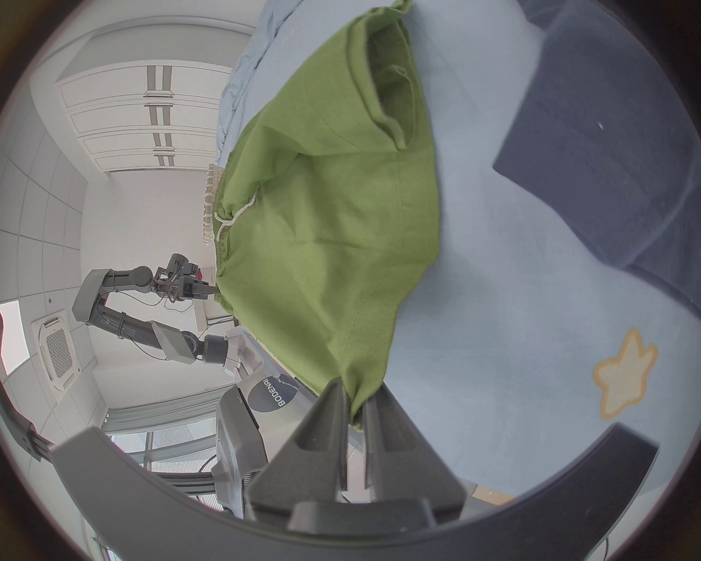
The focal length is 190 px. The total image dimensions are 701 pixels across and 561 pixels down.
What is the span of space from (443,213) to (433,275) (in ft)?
0.10

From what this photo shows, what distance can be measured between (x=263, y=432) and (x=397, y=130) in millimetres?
293

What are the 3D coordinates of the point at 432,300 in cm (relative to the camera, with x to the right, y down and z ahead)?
(4.2, 1.0, 9.0)

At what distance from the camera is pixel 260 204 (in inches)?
8.16

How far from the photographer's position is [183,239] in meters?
2.13

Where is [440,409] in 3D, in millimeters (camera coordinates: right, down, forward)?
(52, 73, 89)

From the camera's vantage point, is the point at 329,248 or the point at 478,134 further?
the point at 329,248

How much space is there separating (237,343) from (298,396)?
312mm

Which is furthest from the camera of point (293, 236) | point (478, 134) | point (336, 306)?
point (293, 236)

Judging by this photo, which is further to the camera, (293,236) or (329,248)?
(293,236)

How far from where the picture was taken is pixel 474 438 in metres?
0.07

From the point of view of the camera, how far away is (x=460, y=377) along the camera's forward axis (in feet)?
0.26

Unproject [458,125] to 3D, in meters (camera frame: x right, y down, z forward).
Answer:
(0.052, -0.074, 0.066)

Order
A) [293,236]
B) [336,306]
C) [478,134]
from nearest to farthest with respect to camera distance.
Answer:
[478,134] < [336,306] < [293,236]

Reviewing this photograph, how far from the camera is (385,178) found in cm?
9.4

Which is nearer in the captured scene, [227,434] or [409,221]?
[409,221]

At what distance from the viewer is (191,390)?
235.5cm

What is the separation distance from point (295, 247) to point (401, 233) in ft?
0.30

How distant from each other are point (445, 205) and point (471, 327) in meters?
0.06

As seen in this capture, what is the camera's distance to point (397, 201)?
93 millimetres

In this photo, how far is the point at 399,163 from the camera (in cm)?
8.8

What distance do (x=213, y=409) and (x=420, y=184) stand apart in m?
3.86

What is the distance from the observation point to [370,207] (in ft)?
0.34
